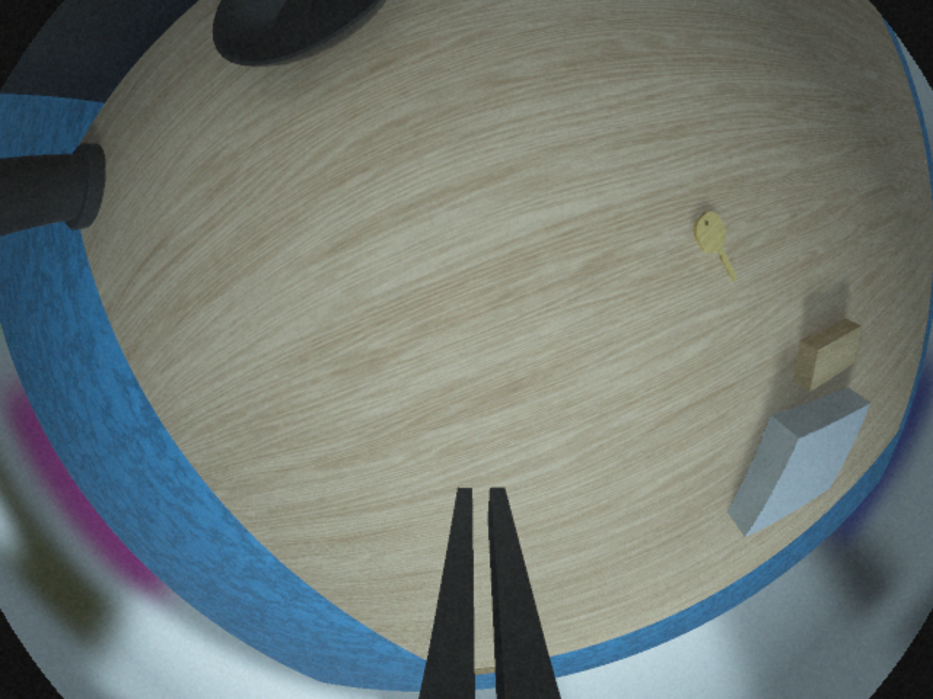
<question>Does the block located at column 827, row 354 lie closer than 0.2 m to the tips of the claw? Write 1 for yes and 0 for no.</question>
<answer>0</answer>
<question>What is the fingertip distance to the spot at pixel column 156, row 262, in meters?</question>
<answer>0.298 m</answer>
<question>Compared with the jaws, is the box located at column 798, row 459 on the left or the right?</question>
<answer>right</answer>
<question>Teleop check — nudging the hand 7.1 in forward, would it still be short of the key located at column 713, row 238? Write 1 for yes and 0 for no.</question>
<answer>0</answer>
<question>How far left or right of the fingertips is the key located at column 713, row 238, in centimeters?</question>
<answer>16.8 cm to the right</answer>
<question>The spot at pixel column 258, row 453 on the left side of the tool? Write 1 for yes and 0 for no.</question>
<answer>1</answer>
